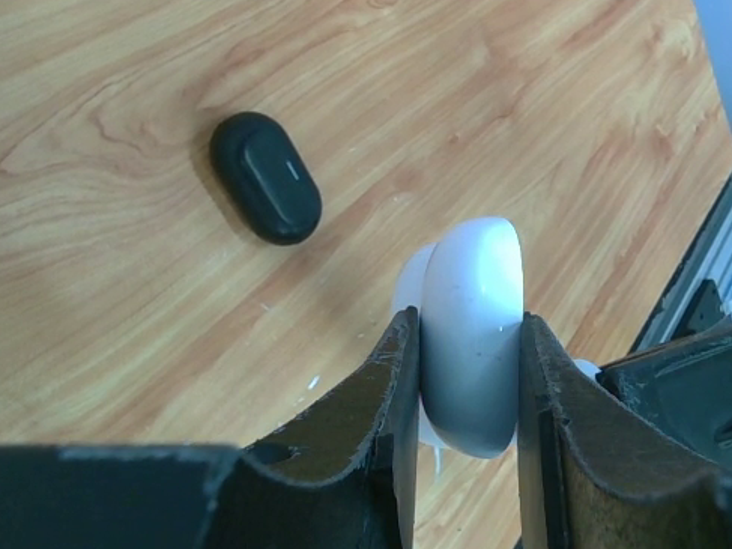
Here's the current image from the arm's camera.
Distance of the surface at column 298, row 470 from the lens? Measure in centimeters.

7.1 cm

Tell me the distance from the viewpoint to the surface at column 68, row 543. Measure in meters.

0.034 m

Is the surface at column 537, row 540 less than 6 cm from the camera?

no

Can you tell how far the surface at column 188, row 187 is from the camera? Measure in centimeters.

31.4 cm

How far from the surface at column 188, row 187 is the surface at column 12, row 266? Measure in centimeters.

7.6 cm

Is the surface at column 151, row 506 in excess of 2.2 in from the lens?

no

